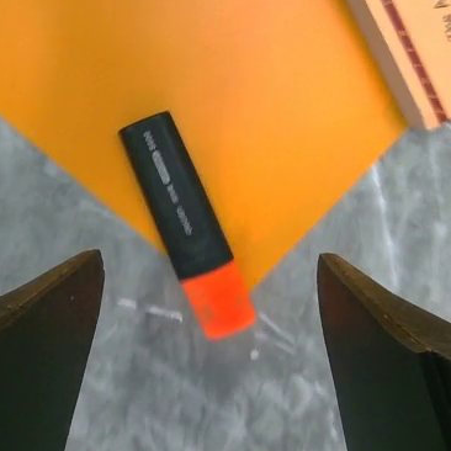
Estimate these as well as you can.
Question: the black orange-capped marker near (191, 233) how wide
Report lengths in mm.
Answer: approx. 26 millimetres

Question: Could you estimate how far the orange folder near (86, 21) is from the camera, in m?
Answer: approx. 0.203 metres

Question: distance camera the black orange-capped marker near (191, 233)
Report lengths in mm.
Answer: approx. 213 millimetres

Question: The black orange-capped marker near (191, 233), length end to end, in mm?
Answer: approx. 105 millimetres

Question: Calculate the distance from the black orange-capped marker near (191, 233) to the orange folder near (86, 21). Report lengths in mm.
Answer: approx. 100 millimetres

